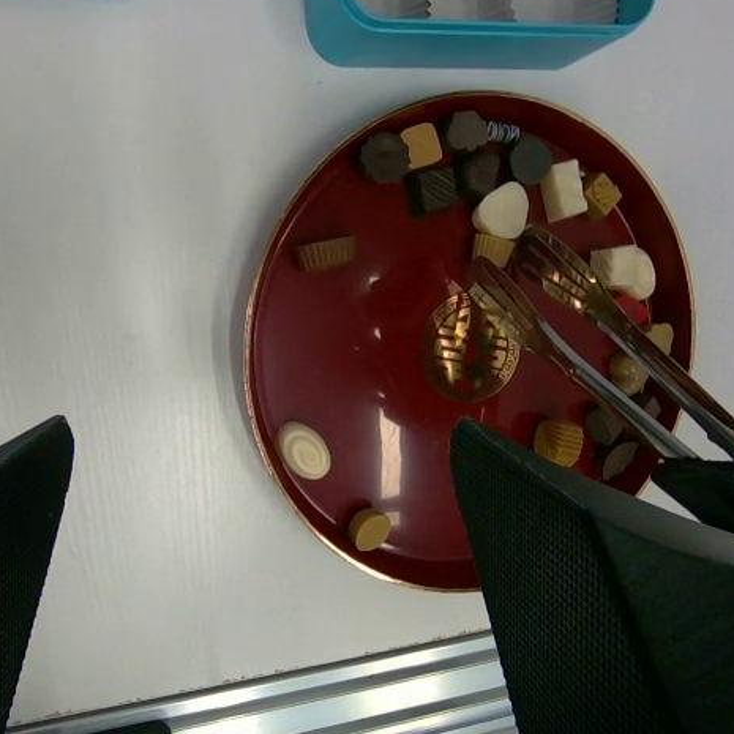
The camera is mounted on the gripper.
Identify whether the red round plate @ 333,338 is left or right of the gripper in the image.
right
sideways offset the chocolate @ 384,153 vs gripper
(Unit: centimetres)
right by 6.7 cm
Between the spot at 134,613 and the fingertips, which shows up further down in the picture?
the spot at 134,613
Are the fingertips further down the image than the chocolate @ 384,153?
yes
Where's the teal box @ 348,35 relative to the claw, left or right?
right
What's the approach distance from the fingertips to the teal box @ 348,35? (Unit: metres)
0.254 m
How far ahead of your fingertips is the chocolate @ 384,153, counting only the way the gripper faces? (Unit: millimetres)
227 mm
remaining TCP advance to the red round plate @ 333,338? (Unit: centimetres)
16.3 cm
